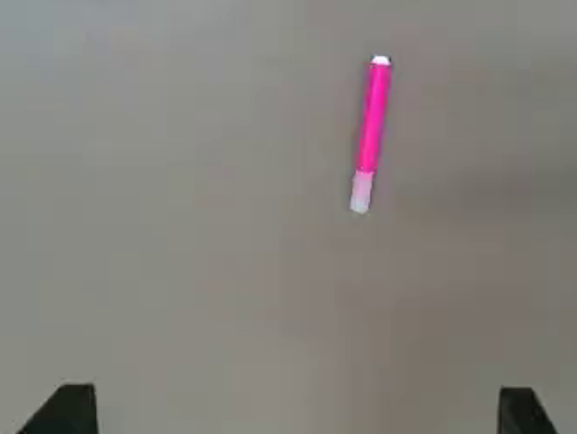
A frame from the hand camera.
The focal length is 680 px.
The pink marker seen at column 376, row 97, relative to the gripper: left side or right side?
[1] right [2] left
1
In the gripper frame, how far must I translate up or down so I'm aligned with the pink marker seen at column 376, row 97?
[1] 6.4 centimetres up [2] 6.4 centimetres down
1
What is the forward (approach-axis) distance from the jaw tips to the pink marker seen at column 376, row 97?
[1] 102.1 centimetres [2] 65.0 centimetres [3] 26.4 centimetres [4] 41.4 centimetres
4
